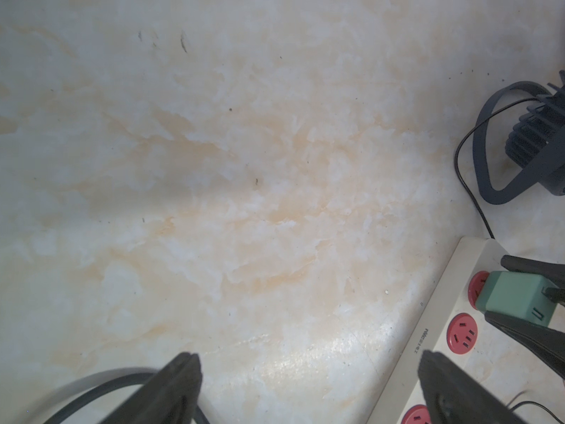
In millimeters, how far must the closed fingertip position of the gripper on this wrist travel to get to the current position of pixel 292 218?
119

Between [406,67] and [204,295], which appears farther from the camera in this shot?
[406,67]

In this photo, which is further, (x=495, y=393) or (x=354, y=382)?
(x=495, y=393)

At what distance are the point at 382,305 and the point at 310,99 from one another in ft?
0.62

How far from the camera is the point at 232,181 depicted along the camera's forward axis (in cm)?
19.3

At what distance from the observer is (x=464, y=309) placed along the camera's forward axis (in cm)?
20.9

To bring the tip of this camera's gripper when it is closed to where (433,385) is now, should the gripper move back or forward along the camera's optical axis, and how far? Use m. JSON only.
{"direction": "back", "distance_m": 0.017}

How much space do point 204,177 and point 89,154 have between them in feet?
0.24

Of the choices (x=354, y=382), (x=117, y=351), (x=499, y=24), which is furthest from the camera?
(x=499, y=24)

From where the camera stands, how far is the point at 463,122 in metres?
0.24

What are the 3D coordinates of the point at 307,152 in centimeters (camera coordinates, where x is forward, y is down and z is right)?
(20.5, -4.8, 2.3)

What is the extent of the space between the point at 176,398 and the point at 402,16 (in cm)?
31.2

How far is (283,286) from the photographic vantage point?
0.657 ft

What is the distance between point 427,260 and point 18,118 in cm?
33.7

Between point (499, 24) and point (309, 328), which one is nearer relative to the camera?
point (309, 328)

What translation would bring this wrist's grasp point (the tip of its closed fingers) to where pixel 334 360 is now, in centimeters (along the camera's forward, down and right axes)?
(11.6, 7.3, 4.0)

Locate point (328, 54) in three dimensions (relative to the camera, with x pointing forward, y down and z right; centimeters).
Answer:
(20.9, -12.8, 4.1)

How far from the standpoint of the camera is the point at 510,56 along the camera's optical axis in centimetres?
25.3

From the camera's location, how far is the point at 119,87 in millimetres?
178

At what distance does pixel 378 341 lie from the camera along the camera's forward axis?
0.715 ft

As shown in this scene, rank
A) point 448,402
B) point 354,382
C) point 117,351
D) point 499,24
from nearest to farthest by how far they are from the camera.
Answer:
point 448,402 < point 117,351 < point 354,382 < point 499,24

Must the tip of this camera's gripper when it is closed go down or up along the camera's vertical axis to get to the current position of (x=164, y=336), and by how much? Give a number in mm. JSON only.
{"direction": "down", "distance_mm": 33}

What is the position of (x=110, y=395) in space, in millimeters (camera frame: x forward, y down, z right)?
(175, 123, -122)

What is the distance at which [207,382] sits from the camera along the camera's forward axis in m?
0.19

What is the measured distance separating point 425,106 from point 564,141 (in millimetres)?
108

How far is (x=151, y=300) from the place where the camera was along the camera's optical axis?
181mm

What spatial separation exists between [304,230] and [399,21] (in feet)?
0.68
